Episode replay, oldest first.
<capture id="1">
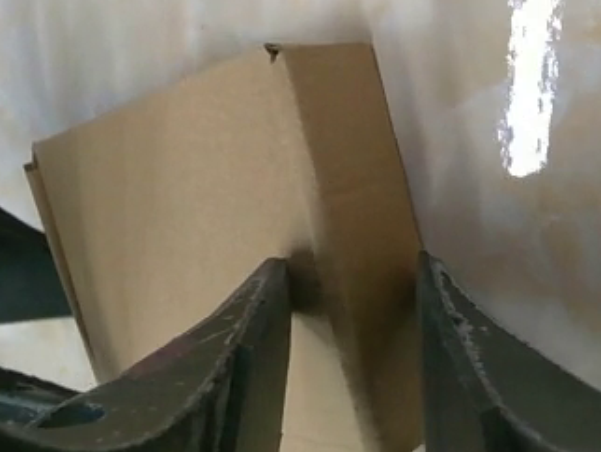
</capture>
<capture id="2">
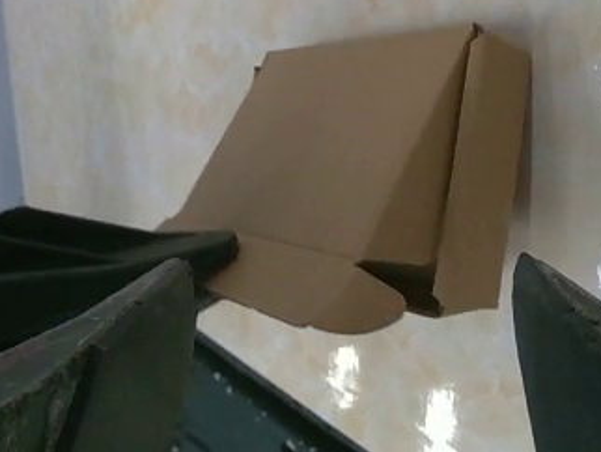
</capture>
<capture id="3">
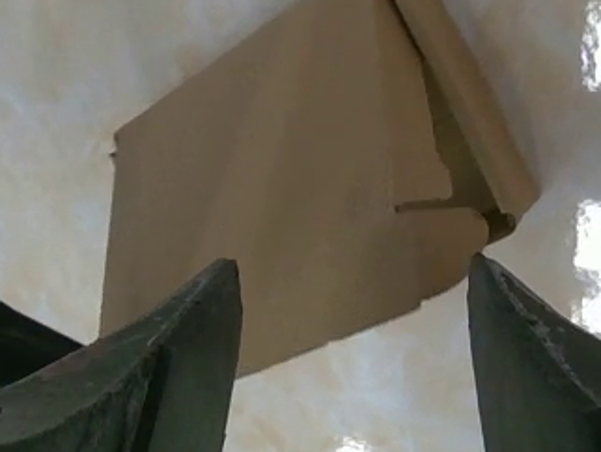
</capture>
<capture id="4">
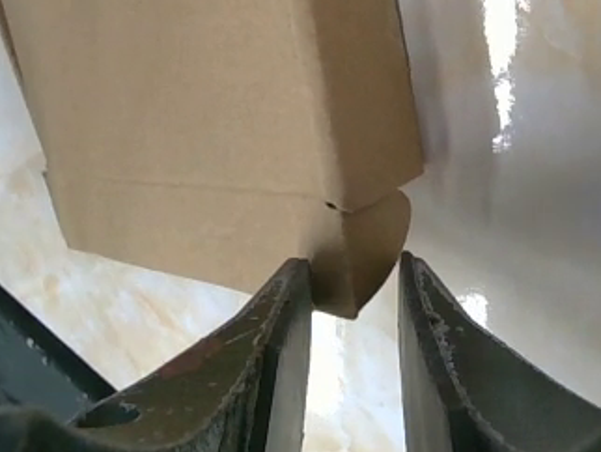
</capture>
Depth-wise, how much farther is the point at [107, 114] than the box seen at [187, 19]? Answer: ~3.8 centimetres
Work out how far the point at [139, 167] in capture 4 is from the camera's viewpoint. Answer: ~18.5 centimetres
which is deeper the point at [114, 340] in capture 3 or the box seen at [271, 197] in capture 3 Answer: The box seen at [271, 197] in capture 3
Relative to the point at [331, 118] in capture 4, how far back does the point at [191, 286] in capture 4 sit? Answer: ~12.0 centimetres
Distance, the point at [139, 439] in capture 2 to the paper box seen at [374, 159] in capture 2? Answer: ~12.8 centimetres
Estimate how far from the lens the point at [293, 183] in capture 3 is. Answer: ~19.2 centimetres
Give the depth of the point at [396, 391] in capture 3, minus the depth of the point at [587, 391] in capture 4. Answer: 12.4 centimetres
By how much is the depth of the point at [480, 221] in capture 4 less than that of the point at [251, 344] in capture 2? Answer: 28.0 centimetres
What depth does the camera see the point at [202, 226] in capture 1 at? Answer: ~17.2 centimetres
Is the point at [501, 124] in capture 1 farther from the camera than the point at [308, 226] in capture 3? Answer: No
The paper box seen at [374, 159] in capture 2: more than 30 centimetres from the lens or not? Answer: No
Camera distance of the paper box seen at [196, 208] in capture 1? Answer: ~17.3 centimetres
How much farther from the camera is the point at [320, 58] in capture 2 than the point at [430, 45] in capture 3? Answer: 8.8 centimetres
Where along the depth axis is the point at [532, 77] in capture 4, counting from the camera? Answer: ~12.7 centimetres
